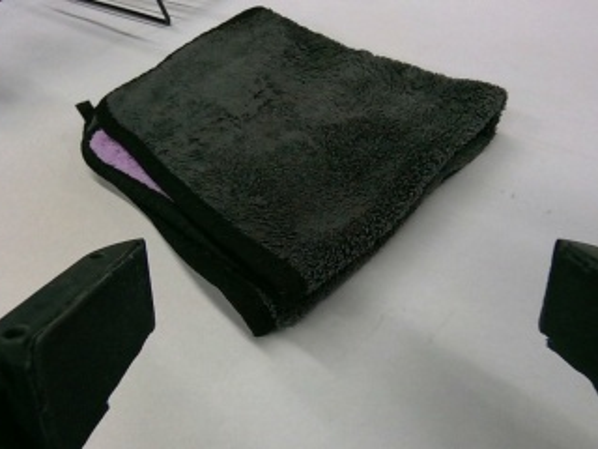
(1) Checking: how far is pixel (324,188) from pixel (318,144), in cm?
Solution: 2.9 cm
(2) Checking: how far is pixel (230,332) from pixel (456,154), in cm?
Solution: 12.8 cm
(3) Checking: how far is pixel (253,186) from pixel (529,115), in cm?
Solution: 14.5 cm
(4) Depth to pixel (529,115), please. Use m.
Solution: 0.204 m
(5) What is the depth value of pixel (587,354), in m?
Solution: 0.079 m
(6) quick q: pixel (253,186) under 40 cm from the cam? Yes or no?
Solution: Yes
